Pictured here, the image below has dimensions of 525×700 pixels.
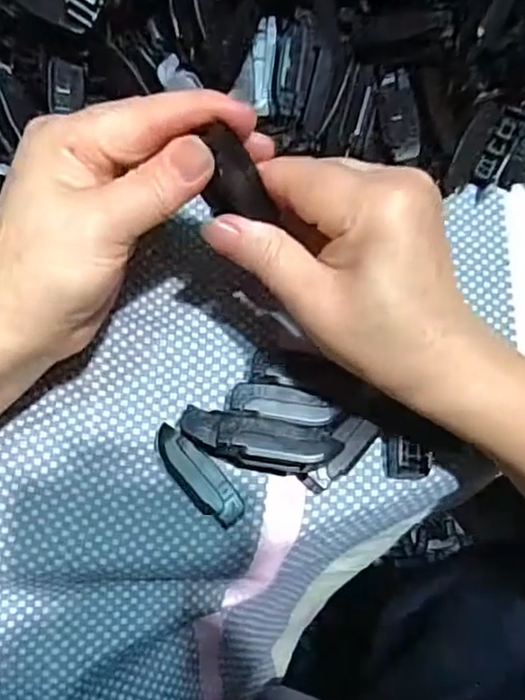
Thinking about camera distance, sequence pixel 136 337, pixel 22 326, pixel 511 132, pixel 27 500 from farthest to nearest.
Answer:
pixel 511 132, pixel 136 337, pixel 27 500, pixel 22 326

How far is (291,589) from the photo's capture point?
42.5 centimetres

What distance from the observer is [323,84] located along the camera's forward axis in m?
0.341

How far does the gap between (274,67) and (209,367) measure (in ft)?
0.521

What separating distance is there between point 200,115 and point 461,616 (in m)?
0.341

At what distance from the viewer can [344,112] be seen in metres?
0.343

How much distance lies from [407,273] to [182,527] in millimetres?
150

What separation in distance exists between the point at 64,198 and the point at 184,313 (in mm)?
114

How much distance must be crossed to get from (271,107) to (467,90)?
0.326 feet

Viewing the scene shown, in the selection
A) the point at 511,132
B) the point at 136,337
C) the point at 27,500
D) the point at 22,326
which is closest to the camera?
the point at 22,326

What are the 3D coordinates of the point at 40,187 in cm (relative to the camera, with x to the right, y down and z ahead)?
(-7.7, -5.5, 21.9)

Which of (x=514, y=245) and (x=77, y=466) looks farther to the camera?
(x=514, y=245)

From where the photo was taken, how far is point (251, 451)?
266 mm

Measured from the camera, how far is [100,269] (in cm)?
22.1

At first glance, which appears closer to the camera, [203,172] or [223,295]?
[203,172]

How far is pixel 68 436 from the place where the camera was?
0.290 m

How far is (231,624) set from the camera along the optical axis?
35.2cm

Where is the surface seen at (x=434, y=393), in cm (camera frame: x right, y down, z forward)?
(6.5, 1.7, 24.0)

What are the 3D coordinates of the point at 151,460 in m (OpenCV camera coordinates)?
(-0.054, 0.054, 0.291)

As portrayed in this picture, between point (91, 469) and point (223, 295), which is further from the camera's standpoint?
point (223, 295)

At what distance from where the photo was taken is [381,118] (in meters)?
0.345

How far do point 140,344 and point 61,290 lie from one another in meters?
0.100

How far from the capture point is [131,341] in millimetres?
313
